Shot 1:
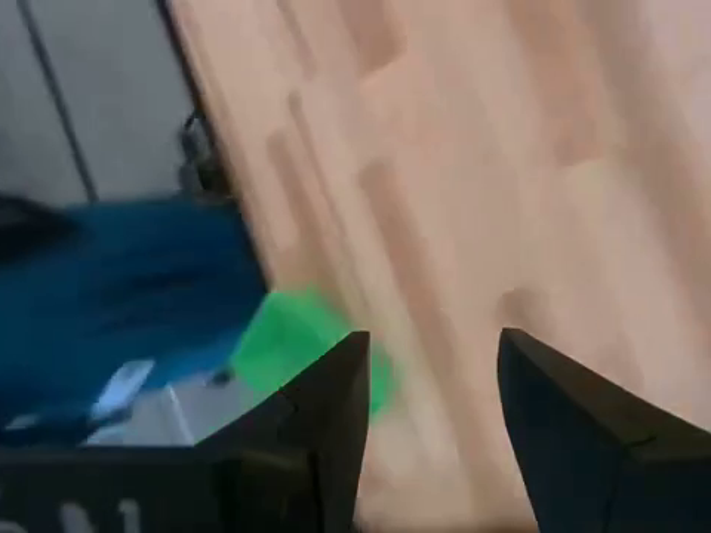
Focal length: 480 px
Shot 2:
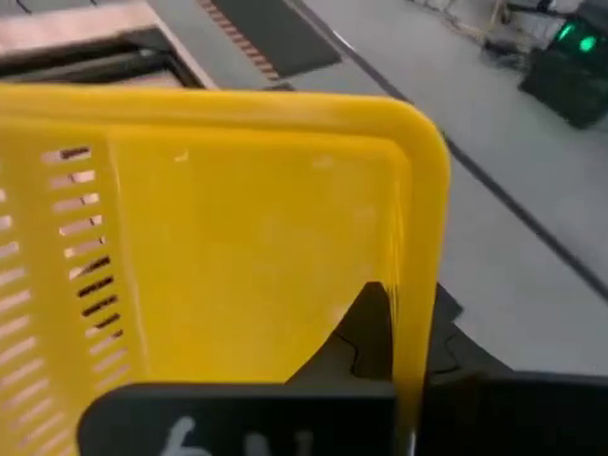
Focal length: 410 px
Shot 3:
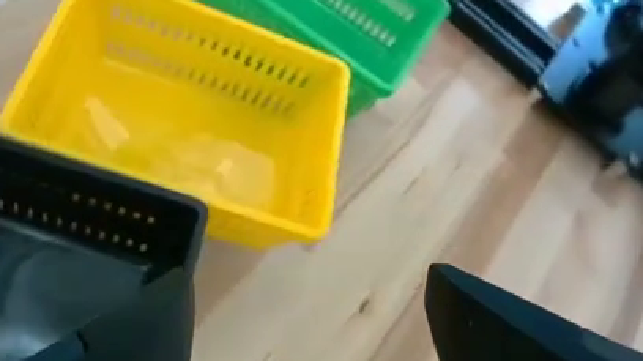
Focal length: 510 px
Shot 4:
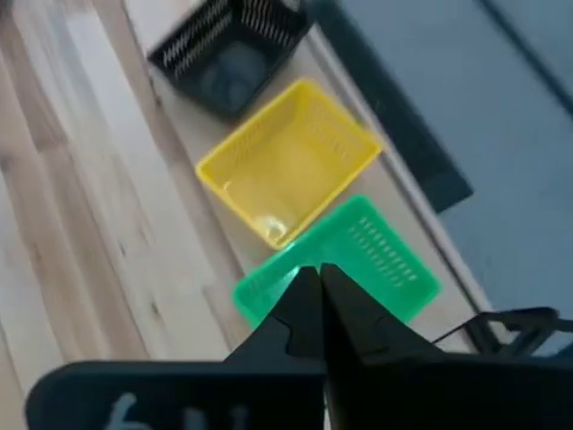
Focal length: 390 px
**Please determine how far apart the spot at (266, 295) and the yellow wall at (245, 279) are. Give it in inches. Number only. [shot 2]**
0.4

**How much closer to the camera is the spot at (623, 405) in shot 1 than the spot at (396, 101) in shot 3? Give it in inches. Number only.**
15.8

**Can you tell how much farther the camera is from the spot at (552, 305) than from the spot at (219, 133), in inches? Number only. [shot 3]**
4.1

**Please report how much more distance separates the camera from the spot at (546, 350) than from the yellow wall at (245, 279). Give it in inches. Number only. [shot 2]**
52.0

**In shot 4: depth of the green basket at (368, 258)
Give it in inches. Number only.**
14.9

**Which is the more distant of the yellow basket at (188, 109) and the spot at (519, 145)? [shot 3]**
spot at (519, 145)

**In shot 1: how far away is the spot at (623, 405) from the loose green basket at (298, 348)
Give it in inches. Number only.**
18.0

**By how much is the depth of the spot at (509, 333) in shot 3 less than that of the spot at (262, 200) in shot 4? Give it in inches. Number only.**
13.4

